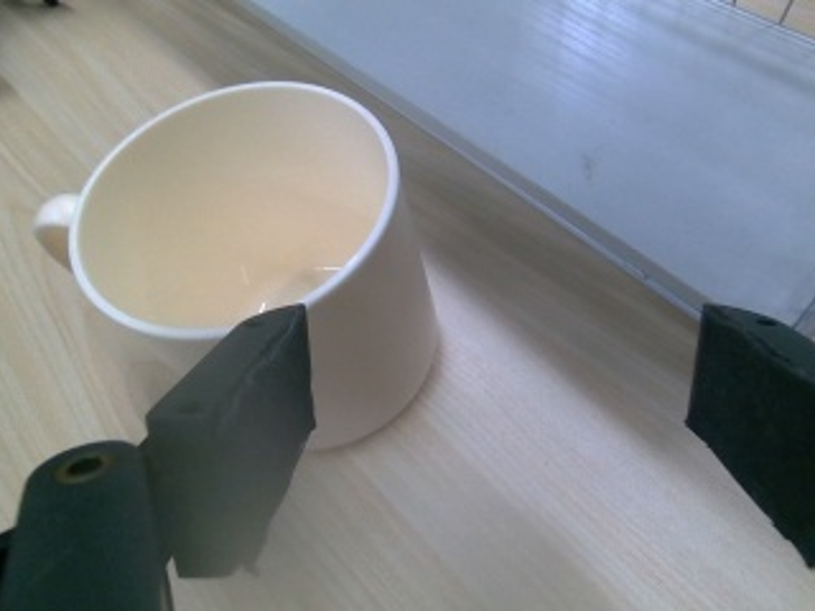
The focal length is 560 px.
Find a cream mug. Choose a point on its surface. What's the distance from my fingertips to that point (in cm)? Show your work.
Where the fingertips would meet: pixel (496, 337), depth ≈ 11.2 cm
Cream mug: pixel (233, 220), depth ≈ 18.8 cm
Ahead = object depth - fingertip depth = 18.8 - 11.2 = 7.6 cm
Right of the fingertips ≈ -8.3 cm
Down from the fingertips ≈ -3.5 cm
Distance = √(ahead² + right² + down²) = √(7.6² + (-8.3)² + (-3.5)²) = 11.8 cm
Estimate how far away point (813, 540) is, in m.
0.07
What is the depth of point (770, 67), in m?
0.25
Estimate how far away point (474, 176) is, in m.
0.25
